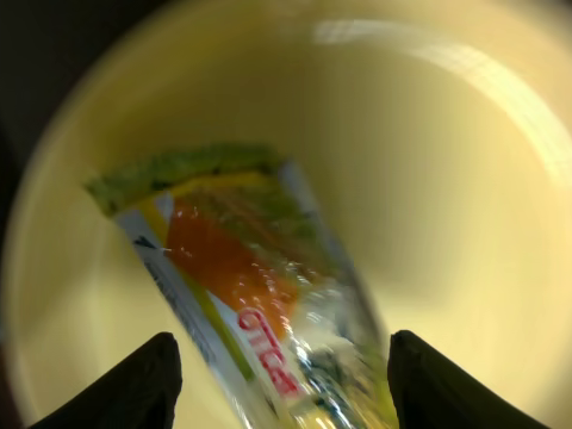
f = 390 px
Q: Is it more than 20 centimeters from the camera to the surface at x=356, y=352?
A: no
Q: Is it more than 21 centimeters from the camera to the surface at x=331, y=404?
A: no
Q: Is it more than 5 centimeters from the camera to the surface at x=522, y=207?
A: yes
